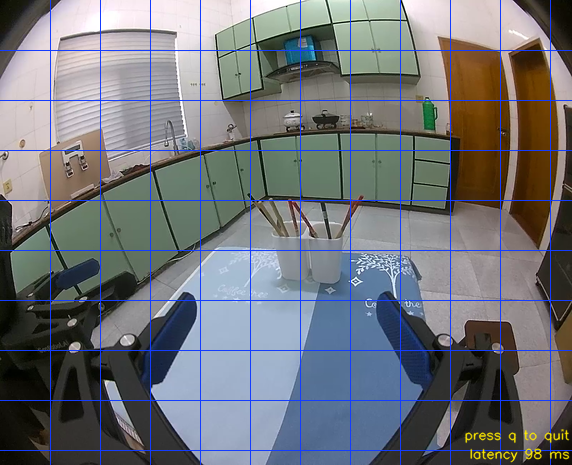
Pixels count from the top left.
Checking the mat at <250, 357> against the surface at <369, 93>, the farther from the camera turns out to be the surface at <369, 93>.
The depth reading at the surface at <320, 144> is 2.10 metres.
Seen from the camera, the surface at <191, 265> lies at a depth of 1.58 metres.
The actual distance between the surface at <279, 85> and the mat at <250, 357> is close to 2.98 metres.
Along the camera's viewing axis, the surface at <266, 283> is 0.52 metres out.
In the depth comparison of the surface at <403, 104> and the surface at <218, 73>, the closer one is the surface at <403, 104>.
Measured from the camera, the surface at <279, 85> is 2.39 metres away.
